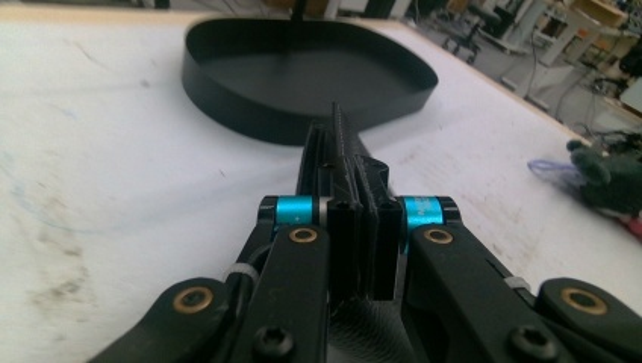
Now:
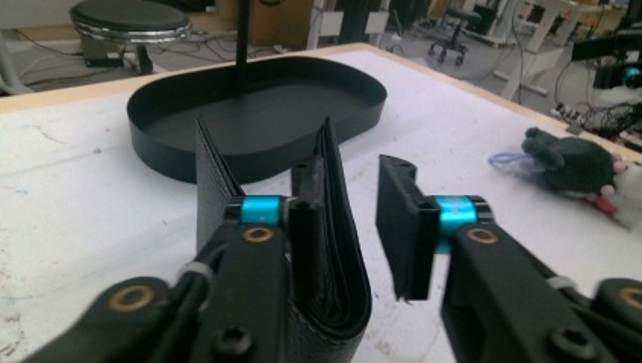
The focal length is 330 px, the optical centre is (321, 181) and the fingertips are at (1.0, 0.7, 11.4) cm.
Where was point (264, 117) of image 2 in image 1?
[313, 80]
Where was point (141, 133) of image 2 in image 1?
[199, 73]
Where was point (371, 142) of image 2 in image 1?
[419, 127]
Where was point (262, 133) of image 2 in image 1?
[313, 97]
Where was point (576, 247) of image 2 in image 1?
[612, 265]
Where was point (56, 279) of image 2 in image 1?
[115, 216]
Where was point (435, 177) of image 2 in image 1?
[481, 173]
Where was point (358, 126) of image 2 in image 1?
[405, 107]
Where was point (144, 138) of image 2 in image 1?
[200, 79]
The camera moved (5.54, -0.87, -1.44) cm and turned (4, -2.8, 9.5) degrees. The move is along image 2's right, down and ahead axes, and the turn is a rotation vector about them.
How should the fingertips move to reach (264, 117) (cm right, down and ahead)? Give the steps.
In image 1: (313, 80)
Lens distortion: small
Without the rotation = (313, 80) rotated by (-4, 2.8, -9.5) degrees = (315, 106)
Disparity in x = 315 - 264 = 51 px
Pixels from centre = 315 - 321 = -6 px
Depth = (focal length * move right - pixels from centre * move ahead) / disparity = (330 * 5.54 - (-6) * (-1.44)) / 51 = (1828.2 - 8.64) / 51 = 1819.56 / 51 = 35.7 cm
Right of the camera = (x - centre x) * depth / focal length = (264 - 321) * 35.7 / 330 = -6.2 cm
Down from the camera = (y - centre y) * depth / focal length = (117 - 181) * 35.7 / 330 = -6.9 cm
From the fingertips = (right, down, depth) - fingertips = (-6.2, -6.9, 35.7) - (1.0, 0.7, 11.4) = (-7.2, -7.6, 24.3) cm
Between the fingers? no
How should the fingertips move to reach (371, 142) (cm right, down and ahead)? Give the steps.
In image 1: (419, 127)
Lens distortion: small
Without the rotation = (419, 127) rotated by (-4, 2.8, -9.5) degrees = (427, 133)
Disparity in x = 427 - 371 = 56 px
Pixels from centre = 427 - 321 = 106 px
Depth = (focal length * move right - pixels from centre * move ahead) / disparity = (330 * 5.54 - 106 * (-1.44)) / 56 = (1828.2 - (-152.64)) / 56 = 1980.84 / 56 = 35.4 cm
Right of the camera = (x - centre x) * depth / focal length = (371 - 321) * 35.4 / 330 = 5.4 cm
Down from the camera = (y - centre y) * depth / focal length = (142 - 181) * 35.4 / 330 = -4.2 cm
From the fingertips = (right, down, depth) - fingertips = (5.4, -4.2, 35.4) - (1.0, 0.7, 11.4) = (4.4, -4.9, 24.0) cm
Between the fingers? no
